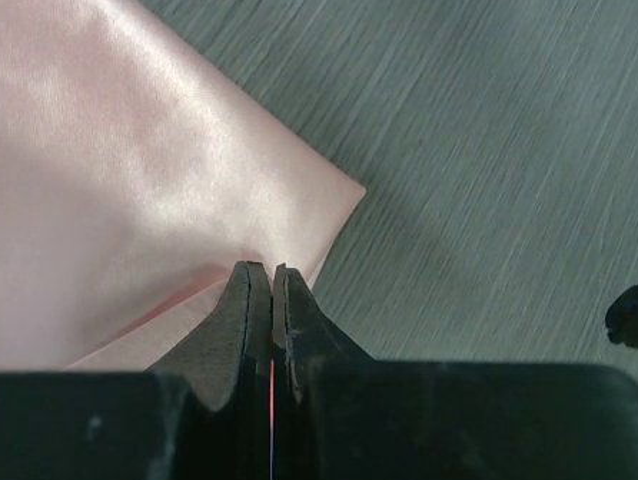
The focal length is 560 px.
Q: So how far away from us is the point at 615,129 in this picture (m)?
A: 0.280m.
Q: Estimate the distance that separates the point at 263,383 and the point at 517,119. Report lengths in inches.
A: It comes to 7.6in.
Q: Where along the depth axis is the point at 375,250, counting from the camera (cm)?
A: 19.9cm or so.
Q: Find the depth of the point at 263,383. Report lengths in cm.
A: It's 8.1cm away.
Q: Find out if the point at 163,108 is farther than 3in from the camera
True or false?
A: True.
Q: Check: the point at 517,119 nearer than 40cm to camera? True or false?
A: True.
